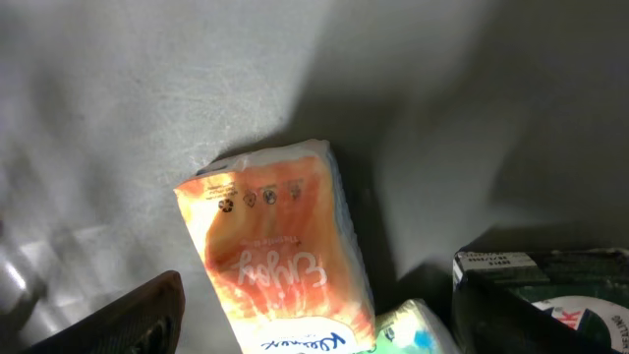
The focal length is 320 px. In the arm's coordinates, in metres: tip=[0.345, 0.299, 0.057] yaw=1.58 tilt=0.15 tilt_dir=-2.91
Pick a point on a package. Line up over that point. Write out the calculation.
Package: pixel (262, 206)
Where the gripper would land: (314, 278)
Error right in the picture ≈ -0.017 m
Error up in the picture ≈ 0.022 m
Picture right, in the arm's axes = (cos(yaw), sin(yaw)) = (cos(1.58), sin(1.58)) = (-0.009, 1.000)
Picture up, in the arm's axes = (-sin(yaw), cos(yaw)) = (-1.000, -0.009)
Move = error right × picture right + error up × picture up = -0.017 × (-0.009, 1.000) + 0.022 × (-1.000, -0.009) = (-0.022, -0.017) m
Goal = tip + move = (0.345, 0.299) + (-0.022, -0.017) = (0.323, 0.282) m
Distance to move = √((-0.022)² + (-0.017)²) = 0.028 m
Lined up before the move (within 0.02 m)? 0.028 ≥ 0.02, so no
